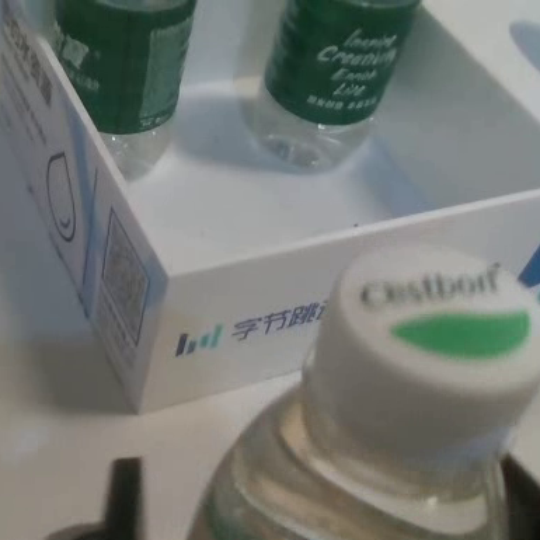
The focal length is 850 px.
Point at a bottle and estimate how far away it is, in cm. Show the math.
Pixel: (335, 55)
Edges: (273, 51), (384, 92)
Apparent size = sqrt((384 - 273)**2 + (92 - 51)**2) = 118 px
Physical size ~ 5.6 cm
Distance = focal length * physical size / apparent size = 850 * 5.6 / 118 = 40.3 cm
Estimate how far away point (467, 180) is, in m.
0.407
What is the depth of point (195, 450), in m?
0.321
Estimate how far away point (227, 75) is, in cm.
47.4
